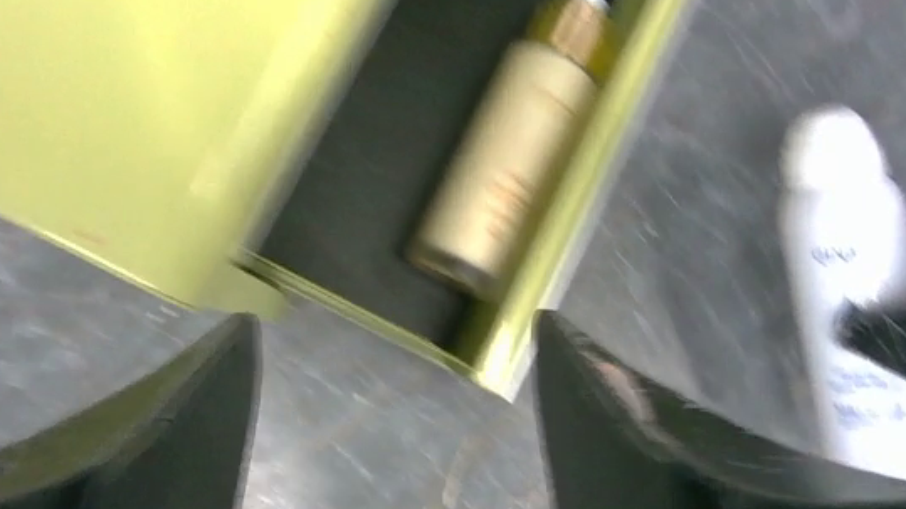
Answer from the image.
Projected onto the approach axis, the distance from the fingertips to the white tube at 844,219 comes to 9cm.
The fingertips would draw even with the beige gold-capped bottle at 557,61 after a forward move of 19cm.
Compared with the jaws, the drawer at 190,89 is off to the left.
Projected onto the approach axis, the distance from the fingertips to the drawer at 190,89 comes to 7cm.
